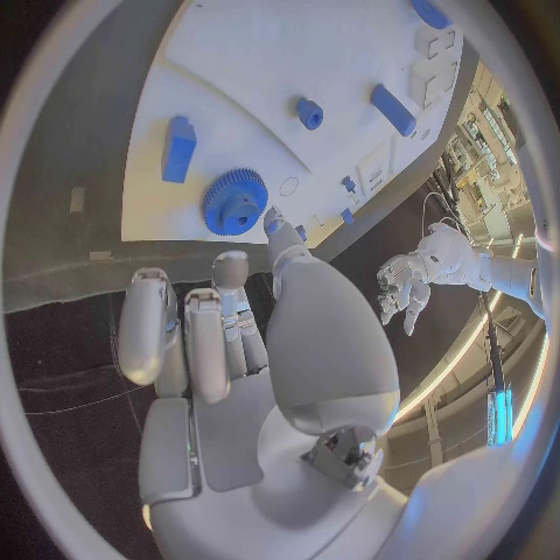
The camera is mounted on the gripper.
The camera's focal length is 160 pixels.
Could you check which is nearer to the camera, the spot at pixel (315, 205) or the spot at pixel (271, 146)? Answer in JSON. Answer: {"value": "spot at pixel (271, 146)"}
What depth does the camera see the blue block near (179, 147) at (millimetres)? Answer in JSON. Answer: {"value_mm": 53}
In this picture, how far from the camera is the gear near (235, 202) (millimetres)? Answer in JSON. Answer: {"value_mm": 113}
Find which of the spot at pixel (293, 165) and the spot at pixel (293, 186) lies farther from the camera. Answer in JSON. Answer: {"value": "spot at pixel (293, 186)"}
